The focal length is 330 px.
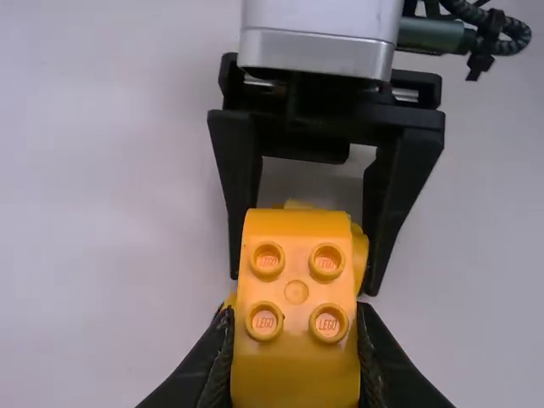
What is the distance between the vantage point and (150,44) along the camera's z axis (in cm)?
29.6

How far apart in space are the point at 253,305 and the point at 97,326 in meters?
0.12

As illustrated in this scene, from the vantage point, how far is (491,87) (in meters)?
0.28

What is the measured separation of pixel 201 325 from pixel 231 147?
3.50 inches

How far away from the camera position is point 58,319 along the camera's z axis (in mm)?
163

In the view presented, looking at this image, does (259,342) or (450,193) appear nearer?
(259,342)

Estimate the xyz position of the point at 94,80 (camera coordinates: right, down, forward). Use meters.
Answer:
(-0.149, -0.103, 0.266)

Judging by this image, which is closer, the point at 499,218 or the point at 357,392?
the point at 357,392

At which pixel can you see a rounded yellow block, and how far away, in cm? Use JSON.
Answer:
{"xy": [297, 293], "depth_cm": 8.8}

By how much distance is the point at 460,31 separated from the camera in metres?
0.11

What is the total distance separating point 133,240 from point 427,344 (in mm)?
167

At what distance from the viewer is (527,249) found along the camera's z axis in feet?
0.64

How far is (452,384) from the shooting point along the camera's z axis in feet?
0.51

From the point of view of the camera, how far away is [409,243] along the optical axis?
19.5 centimetres

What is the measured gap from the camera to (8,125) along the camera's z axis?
235mm

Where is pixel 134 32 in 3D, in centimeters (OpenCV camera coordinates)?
(-13.5, -16.2, 30.6)

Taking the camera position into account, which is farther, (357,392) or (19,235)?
(19,235)

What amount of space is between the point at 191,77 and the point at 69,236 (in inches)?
6.17
